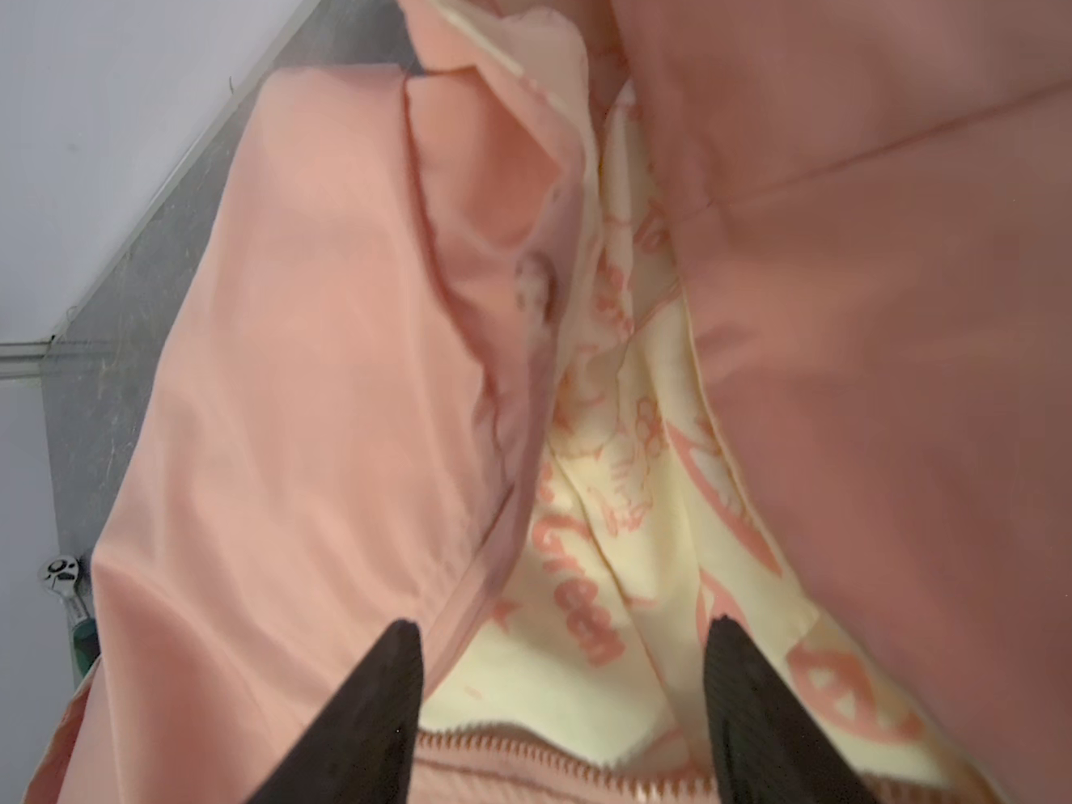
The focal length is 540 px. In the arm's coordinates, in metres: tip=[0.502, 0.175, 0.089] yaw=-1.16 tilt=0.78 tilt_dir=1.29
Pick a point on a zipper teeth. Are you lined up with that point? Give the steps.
Zipper teeth: at (653, 790)
Going straight down, the gripper lands at: (680, 554)
Error right in the picture: about -0.001 m
Error up in the picture: about -0.047 m
Picture right, in the arm's axes = (cos(yaw), sin(yaw)) = (cos(-1.16), sin(-1.16)) = (0.399, -0.917)
Picture up, in the arm's axes = (-sin(yaw), cos(yaw)) = (0.917, 0.399)
Move = error right * picture right + error up * picture up = -0.001 * (0.399, -0.917) + (-0.047) * (0.917, 0.399) = (-0.043, -0.018) m
New position = tip + move = (0.502, 0.175) + (-0.043, -0.018) = (0.459, 0.157) m
Distance to move = sqrt((-0.043)^2 + (-0.018)^2) = 0.047 m
Lined up (within 0.02 m)? 0.047 >= 0.02, so no
